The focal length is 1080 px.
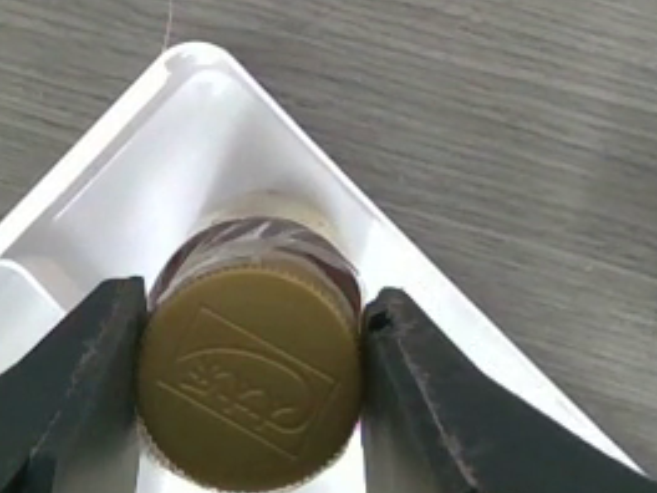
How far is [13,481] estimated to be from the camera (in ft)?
0.261

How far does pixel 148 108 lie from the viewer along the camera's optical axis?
25.0 centimetres

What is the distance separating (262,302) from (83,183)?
0.160 meters

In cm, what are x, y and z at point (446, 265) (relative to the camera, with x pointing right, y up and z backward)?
(3.1, -0.5, -29.4)

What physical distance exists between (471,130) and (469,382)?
0.631 ft

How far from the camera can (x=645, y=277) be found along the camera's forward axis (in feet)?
0.969

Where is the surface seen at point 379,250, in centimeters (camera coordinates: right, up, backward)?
(1.2, -0.1, -25.5)

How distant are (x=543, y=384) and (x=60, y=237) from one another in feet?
0.424

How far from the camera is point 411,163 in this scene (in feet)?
0.958

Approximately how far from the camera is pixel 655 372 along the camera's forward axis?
0.974ft

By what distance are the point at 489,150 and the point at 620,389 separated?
0.073 meters

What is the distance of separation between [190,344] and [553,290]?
0.181m

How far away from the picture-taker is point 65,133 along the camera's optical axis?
0.289 m

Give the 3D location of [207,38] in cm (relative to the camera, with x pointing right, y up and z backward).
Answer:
(-3.3, 5.7, -28.8)

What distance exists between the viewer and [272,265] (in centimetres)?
13.2

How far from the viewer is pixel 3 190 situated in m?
0.290

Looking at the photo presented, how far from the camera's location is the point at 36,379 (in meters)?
0.103
